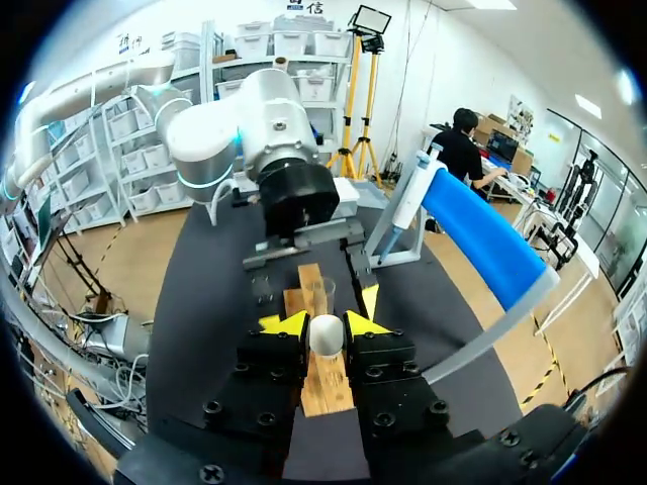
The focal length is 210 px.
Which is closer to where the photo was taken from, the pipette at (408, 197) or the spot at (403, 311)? the pipette at (408, 197)
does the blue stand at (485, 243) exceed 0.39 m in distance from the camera nope
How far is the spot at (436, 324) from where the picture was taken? 0.366 m
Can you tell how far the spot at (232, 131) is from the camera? 0.243 m
